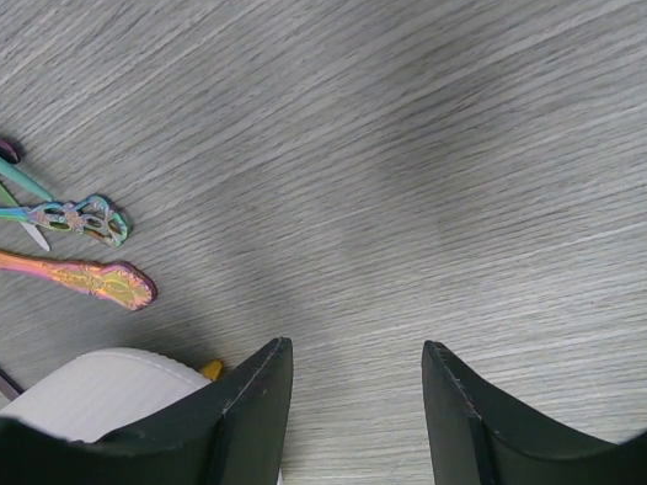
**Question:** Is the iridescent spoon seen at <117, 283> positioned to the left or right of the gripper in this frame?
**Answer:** Left.

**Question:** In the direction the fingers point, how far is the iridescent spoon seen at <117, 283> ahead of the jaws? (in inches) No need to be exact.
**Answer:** 3 in.

